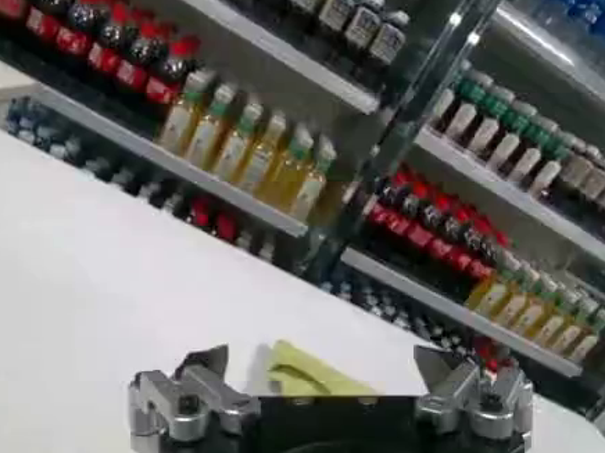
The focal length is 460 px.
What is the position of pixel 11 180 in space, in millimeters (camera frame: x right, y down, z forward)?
(-319, -50, 499)

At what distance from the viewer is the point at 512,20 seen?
3.778 ft

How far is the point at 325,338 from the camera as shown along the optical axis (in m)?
0.57

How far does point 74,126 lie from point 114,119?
24.3 cm

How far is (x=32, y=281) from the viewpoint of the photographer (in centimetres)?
37.9

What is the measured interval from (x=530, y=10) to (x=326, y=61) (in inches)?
21.13

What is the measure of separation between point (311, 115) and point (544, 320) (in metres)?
0.93

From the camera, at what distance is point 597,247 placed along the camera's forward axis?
1.30 m

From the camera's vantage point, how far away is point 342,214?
3.610 ft

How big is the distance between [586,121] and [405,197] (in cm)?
69.6

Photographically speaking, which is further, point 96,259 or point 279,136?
point 279,136

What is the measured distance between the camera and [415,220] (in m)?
1.25

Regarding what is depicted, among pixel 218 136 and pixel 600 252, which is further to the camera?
pixel 600 252

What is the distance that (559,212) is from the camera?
128.6 cm

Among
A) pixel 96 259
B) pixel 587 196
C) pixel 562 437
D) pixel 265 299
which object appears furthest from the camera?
pixel 587 196

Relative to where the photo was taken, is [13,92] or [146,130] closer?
[13,92]

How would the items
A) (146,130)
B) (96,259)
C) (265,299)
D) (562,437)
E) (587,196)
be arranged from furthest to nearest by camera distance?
(587,196)
(146,130)
(562,437)
(265,299)
(96,259)

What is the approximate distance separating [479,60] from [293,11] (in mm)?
606

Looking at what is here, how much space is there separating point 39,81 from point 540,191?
4.224 ft

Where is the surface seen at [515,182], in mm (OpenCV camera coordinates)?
(580, -120, 1253)

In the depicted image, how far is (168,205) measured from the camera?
1.22m

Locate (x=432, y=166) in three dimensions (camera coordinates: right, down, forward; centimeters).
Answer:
(41.4, -18.9, 147.2)

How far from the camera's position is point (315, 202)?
120.7 cm
